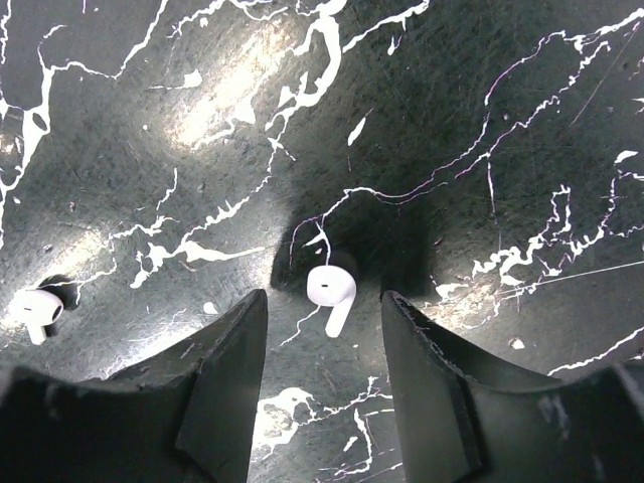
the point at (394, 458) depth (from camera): 183 millimetres
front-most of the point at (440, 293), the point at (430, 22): the point at (430, 22)
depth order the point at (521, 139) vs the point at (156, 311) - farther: the point at (156, 311)
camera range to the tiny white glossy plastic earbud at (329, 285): 142 millimetres
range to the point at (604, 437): 33 millimetres
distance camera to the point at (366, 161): 137 millimetres
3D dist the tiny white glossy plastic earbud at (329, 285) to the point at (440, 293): 43 millimetres
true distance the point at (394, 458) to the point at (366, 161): 138 millimetres
